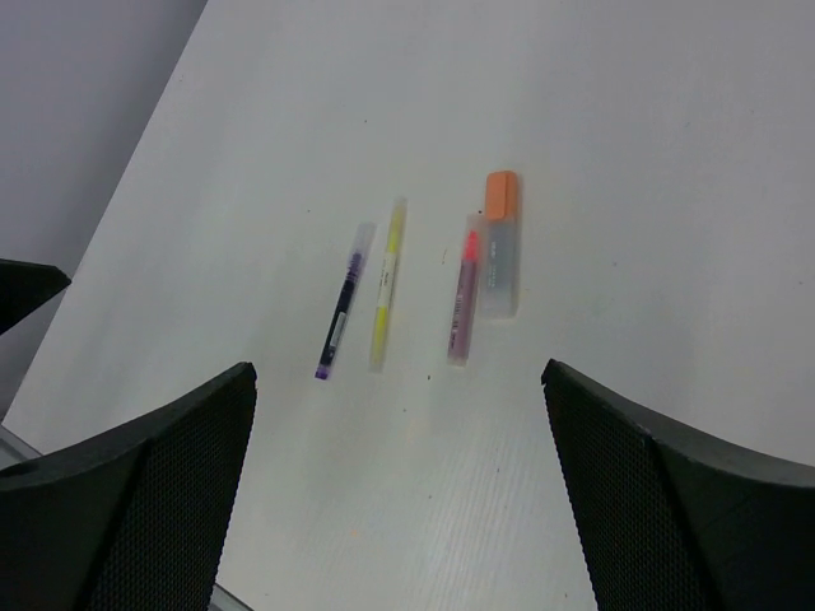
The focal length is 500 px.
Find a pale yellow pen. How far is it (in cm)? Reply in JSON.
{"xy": [400, 209], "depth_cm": 43.4}
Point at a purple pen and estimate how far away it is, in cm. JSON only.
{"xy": [467, 274], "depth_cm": 37.6}
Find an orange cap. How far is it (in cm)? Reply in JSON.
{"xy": [502, 183], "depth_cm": 37.7}
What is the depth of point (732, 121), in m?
0.331
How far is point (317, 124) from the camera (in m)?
0.523
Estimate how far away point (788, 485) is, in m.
0.060
